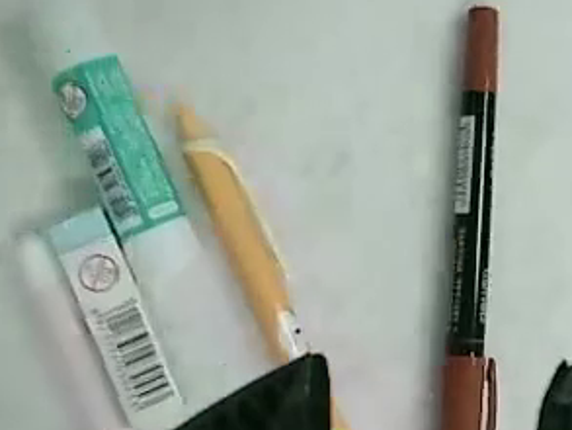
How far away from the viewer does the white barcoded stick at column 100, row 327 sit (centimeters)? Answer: Around 26.1 cm
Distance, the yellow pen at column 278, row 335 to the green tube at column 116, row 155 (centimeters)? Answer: Around 7.0 cm
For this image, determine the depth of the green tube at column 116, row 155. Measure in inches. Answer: Around 10.2 in
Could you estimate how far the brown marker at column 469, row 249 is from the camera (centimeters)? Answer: Around 26.1 cm
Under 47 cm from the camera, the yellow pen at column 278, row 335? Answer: Yes
